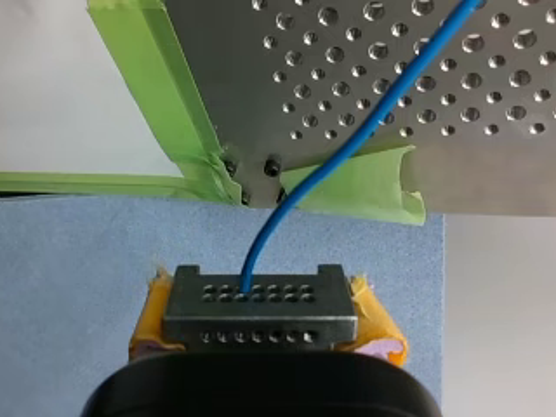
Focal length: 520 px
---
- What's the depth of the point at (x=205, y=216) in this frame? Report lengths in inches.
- About 16 in
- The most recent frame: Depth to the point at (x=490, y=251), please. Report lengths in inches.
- About 17 in
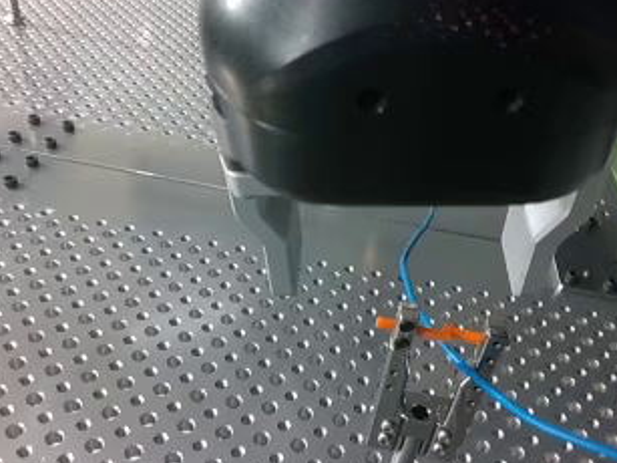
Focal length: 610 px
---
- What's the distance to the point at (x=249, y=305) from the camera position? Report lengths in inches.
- About 16 in
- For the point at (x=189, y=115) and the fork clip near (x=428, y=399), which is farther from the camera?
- The point at (x=189, y=115)
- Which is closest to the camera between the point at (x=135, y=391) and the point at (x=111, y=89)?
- The point at (x=135, y=391)
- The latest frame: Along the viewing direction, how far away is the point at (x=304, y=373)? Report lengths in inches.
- About 14 in
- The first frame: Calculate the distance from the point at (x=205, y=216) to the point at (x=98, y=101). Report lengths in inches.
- About 5 in
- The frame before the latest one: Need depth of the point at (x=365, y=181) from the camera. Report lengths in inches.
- About 12 in
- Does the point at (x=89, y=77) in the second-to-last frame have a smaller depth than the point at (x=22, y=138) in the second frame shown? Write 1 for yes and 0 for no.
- 1
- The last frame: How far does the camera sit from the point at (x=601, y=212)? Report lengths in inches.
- About 21 in
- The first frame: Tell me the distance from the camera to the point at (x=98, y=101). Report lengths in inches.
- About 13 in
